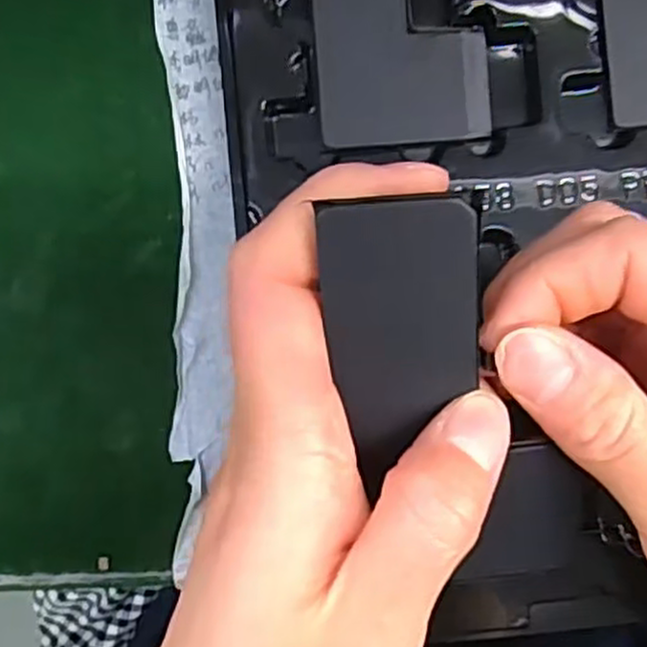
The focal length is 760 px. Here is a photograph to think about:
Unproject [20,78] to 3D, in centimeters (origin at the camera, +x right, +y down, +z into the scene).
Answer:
(-11.6, -9.5, 29.8)

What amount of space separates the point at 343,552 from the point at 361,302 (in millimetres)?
50

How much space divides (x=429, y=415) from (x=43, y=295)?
190 mm

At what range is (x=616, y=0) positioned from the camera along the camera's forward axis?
0.252 metres

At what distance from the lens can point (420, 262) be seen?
0.496 feet

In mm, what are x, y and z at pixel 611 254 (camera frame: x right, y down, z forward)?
(61, -15, 156)

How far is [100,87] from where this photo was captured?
11.65 inches

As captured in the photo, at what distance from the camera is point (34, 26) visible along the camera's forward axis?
0.976ft

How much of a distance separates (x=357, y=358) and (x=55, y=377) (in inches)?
6.97

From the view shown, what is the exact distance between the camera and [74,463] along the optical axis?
0.296m

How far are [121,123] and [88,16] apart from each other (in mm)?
43

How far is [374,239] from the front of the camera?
14.9 centimetres

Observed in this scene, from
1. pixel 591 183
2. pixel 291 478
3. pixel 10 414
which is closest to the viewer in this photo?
pixel 291 478

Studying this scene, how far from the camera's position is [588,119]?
0.856 feet

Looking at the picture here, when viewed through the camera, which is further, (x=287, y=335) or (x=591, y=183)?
(x=591, y=183)

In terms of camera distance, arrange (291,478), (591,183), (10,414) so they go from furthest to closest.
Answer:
(10,414) > (591,183) > (291,478)

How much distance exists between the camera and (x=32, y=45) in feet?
0.977

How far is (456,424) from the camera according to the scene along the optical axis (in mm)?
158

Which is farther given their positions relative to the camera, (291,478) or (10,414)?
(10,414)

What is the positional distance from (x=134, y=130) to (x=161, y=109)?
1.3 cm

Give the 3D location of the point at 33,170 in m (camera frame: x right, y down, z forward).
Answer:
(-0.111, -0.059, 0.297)

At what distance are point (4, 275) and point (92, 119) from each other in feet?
0.225

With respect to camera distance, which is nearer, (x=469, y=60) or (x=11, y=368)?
(x=469, y=60)
